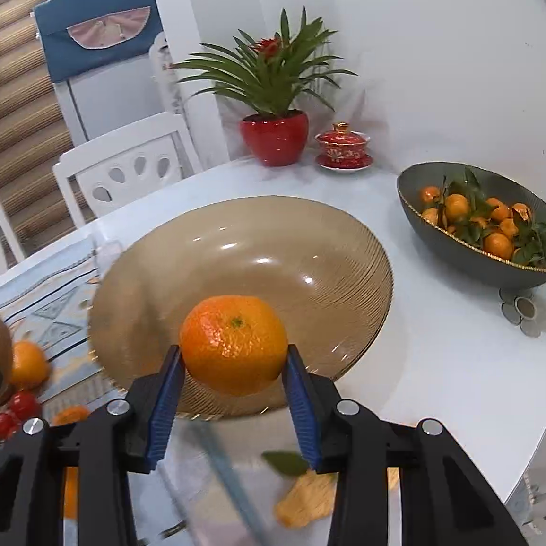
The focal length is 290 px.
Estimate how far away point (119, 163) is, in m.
0.670
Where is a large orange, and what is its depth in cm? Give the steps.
Pixel: (232, 338)
Edges: (179, 340), (286, 350)
Size in the image = sqrt((286 - 179)^2 + (350 - 340)^2) = 107 px
True size ≈ 4.2 cm
Distance = focal length * true size / size in the image = 290 * 4.2 / 107 = 11.4 cm
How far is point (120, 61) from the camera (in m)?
0.836
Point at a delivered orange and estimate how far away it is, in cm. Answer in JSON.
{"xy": [30, 372], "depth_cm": 24.4}
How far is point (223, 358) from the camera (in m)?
0.103
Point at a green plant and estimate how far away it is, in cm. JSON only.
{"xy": [266, 73], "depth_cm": 45.7}
